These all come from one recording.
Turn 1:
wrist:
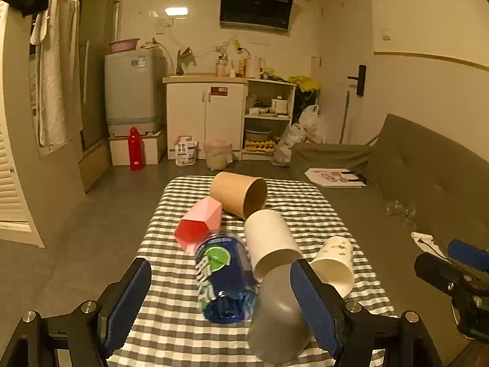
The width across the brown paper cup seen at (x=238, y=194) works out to 7.7 cm.
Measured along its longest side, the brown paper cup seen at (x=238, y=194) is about 11.7 cm.
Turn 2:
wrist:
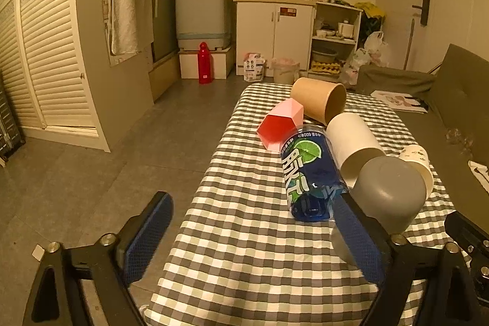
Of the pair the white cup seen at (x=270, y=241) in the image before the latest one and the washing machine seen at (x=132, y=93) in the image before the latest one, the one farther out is the washing machine.
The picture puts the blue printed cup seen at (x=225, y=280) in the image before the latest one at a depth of 22.8 cm.
